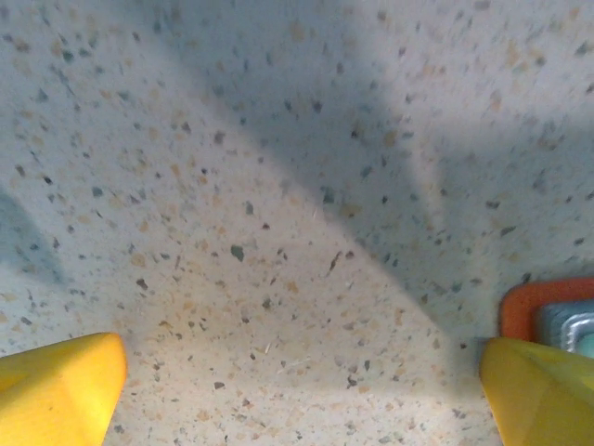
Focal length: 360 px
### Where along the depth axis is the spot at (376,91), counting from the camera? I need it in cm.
8.2

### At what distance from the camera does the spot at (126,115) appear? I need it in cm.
8.7

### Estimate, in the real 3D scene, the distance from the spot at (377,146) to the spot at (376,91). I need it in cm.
1.2

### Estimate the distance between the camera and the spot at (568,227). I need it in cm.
8.7

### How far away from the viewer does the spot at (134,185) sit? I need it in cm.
9.1

